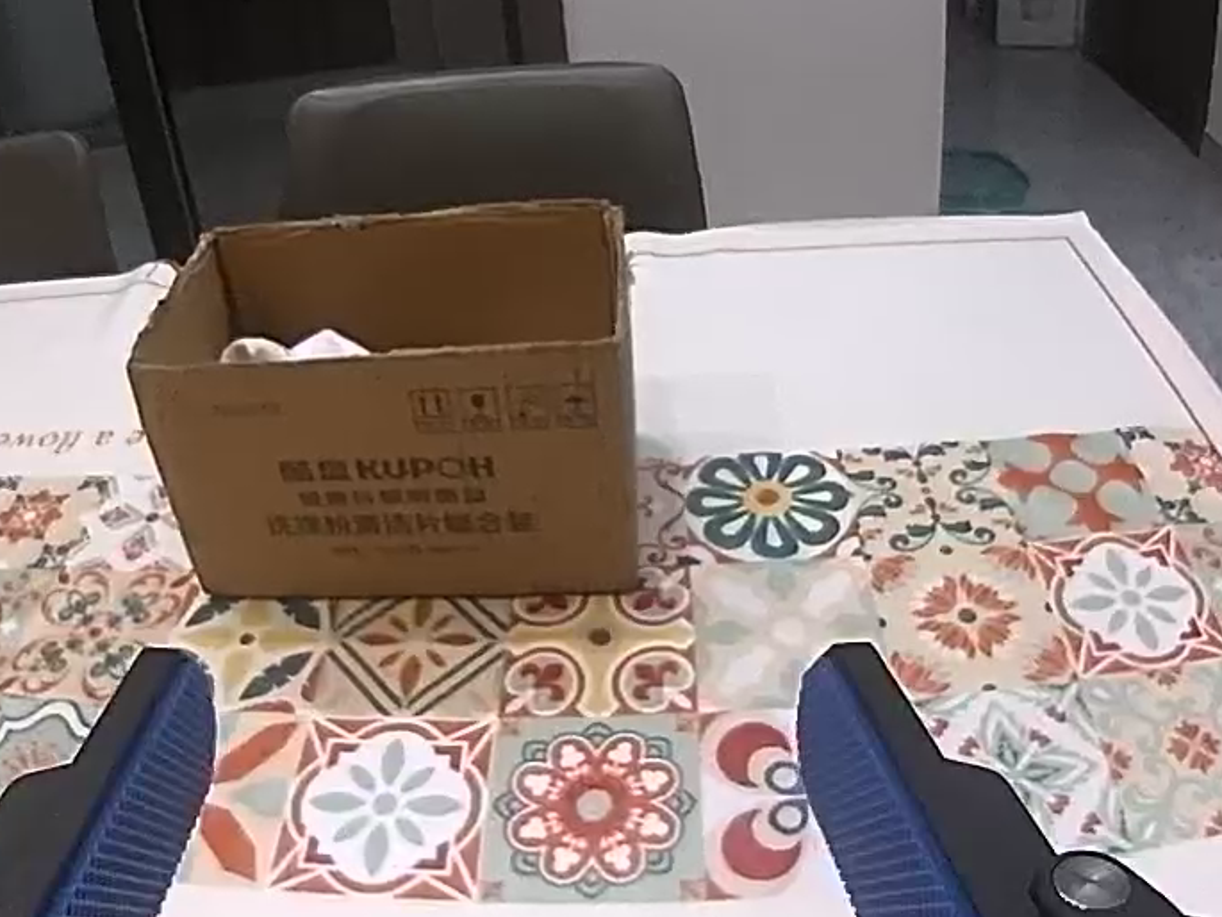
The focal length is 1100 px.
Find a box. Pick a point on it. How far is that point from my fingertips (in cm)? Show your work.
Where the fingertips would meet: at (513, 676), depth ≈ 12.9 cm
Box: at (462, 461), depth ≈ 49.9 cm
Forward = object depth − fingertip depth = 49.9 − 12.9 = 37.0 cm
Right of the fingertips ≈ -2.0 cm
Down from the fingertips ≈ 0.3 cm
Straight-line distance = √(forward² + right² + down²) = √(37.0² + (-2.0)² + 0.3²) = 37.1 cm
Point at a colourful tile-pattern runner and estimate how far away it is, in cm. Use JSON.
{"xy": [1087, 612], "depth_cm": 48.4}
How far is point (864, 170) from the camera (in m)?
1.68
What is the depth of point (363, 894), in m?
0.41
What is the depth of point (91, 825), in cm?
8.9
